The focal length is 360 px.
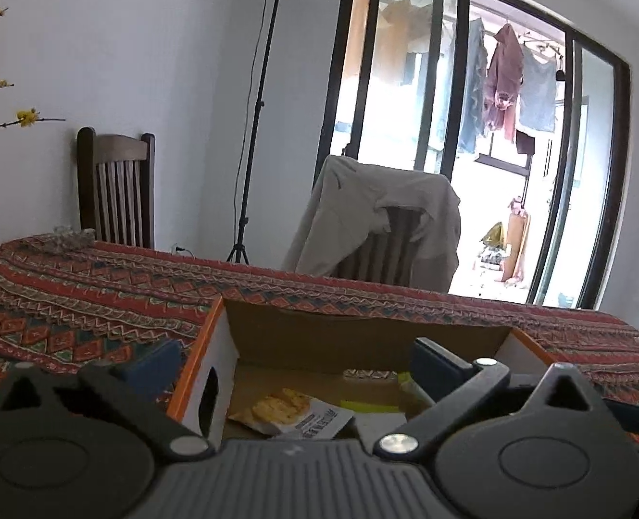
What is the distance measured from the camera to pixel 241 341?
1.107ft

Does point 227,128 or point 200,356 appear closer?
point 200,356

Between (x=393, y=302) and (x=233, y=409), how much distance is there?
1.221 feet

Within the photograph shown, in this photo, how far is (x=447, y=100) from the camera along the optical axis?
1900mm

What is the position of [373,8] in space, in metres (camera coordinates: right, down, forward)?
(0.338, -1.446, 1.701)

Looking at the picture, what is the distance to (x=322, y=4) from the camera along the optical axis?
5.353ft

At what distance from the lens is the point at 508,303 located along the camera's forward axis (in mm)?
670

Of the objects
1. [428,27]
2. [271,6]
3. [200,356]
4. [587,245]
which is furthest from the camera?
[587,245]

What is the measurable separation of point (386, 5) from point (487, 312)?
2199 millimetres

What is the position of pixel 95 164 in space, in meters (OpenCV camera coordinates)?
(-0.510, -0.218, 0.690)

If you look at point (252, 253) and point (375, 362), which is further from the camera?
point (252, 253)

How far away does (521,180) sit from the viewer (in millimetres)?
3562

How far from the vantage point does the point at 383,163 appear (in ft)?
6.648

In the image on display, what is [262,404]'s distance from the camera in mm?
266

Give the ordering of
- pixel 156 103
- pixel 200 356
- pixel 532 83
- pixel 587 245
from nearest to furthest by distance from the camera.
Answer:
pixel 200 356 → pixel 156 103 → pixel 587 245 → pixel 532 83

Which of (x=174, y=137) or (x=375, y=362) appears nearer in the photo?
(x=375, y=362)

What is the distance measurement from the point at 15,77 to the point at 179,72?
0.855 m

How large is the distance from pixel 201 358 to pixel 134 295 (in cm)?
26.5

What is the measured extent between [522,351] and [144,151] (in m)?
1.094

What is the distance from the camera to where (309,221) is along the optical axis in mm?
1216

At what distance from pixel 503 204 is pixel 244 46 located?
3.193 meters

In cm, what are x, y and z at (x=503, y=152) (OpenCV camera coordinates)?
(201.0, -114.2, 342.1)

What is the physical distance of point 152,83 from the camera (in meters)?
0.982
